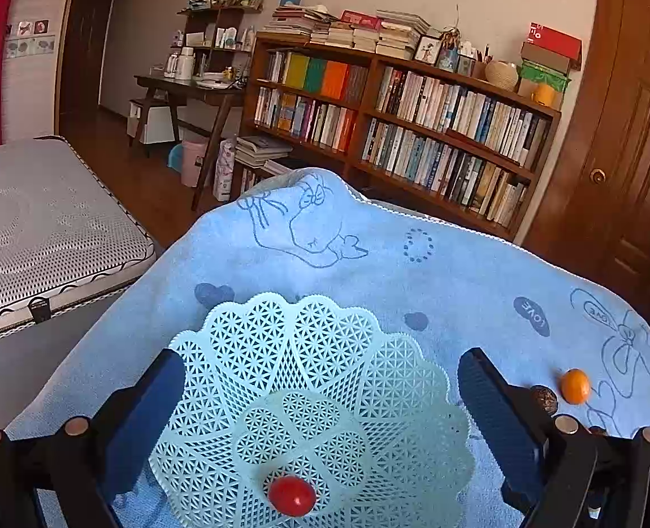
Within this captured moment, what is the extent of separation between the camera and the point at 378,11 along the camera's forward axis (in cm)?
124.8

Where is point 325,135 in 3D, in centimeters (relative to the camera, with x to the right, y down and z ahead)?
(0.3, -66.6, 173.0)

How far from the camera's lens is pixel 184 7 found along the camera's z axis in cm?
242.2

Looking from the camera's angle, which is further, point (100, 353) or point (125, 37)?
point (125, 37)

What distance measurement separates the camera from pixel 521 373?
1.139ft

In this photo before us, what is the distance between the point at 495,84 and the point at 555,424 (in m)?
1.40

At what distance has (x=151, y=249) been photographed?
3.293 ft

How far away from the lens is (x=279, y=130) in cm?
187.8

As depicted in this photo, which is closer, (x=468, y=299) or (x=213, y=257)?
(x=213, y=257)

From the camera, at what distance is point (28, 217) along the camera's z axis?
3.037 ft

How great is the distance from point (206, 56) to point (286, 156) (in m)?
1.11

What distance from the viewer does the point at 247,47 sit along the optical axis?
2.01 meters

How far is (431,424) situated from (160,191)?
2399 mm

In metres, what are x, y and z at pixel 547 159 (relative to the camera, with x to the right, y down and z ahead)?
(0.974, -0.447, 1.242)

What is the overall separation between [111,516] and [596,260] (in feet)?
5.61

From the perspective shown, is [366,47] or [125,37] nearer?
[366,47]

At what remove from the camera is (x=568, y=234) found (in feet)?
4.17

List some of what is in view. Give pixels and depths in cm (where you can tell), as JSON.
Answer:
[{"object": "grey mattress", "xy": [0, 236]}, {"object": "basket", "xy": [311, 395], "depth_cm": 27.1}]
